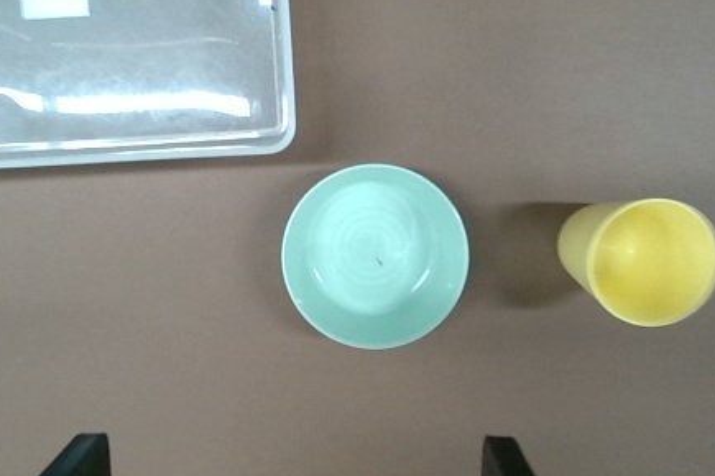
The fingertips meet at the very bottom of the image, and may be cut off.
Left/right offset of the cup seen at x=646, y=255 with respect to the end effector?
0.219 meters to the right.

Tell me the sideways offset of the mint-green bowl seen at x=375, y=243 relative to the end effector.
0.038 meters to the right.

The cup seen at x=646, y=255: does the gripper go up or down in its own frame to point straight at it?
Up.

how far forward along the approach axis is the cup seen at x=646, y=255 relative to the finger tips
0.266 meters.

